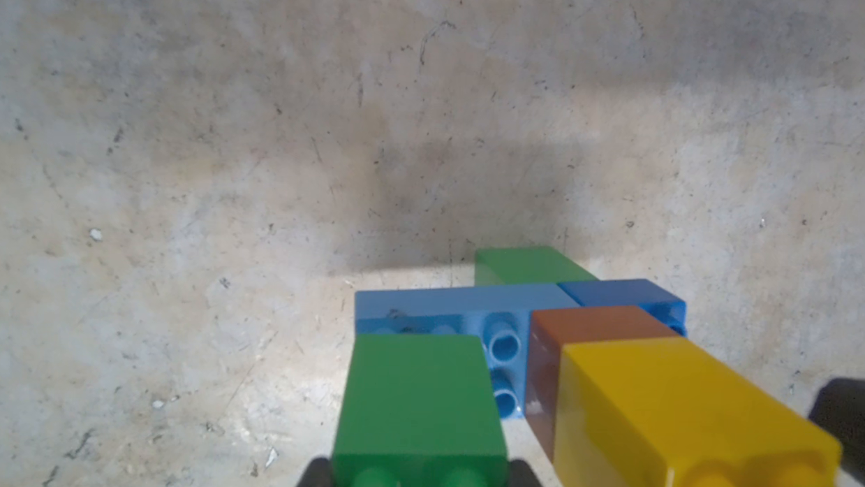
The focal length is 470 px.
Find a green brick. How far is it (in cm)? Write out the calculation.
Pixel: (419, 445)
Opposite edges: (333, 466), (506, 466)
Apparent size = 506 - 333 = 173 px
Physical size ≈ 2.8 cm
Depth = focal length × physical size / apparent size = 470 × 2.8 / 173 = 7.6 cm
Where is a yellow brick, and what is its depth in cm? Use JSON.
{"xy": [684, 459], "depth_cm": 7.0}
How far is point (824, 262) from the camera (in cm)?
20.5
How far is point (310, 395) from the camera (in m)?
0.185
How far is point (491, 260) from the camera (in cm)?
16.9
